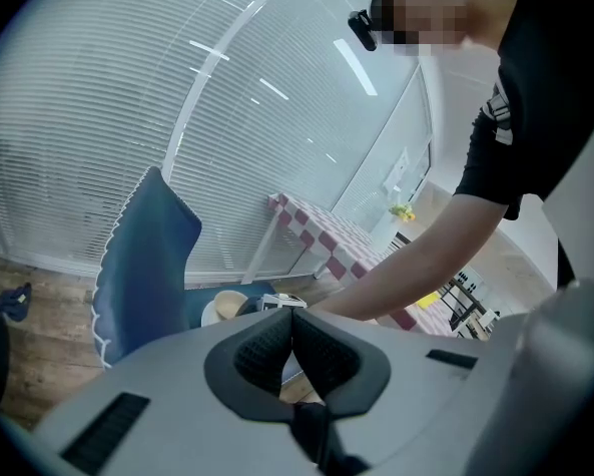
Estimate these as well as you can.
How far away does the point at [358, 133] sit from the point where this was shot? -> 893 mm
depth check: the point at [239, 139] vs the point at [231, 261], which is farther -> The point at [231, 261]
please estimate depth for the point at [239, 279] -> 1113 mm
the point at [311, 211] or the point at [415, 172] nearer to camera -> The point at [311, 211]
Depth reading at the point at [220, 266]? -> 948 mm
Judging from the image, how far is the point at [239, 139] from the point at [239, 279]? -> 955 mm
